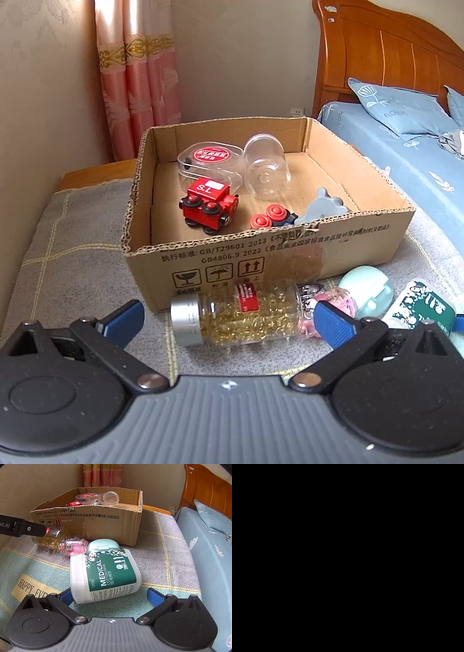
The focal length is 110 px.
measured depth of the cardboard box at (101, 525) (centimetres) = 18.4
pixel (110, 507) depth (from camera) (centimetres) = 15.6
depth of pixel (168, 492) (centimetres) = 96.5
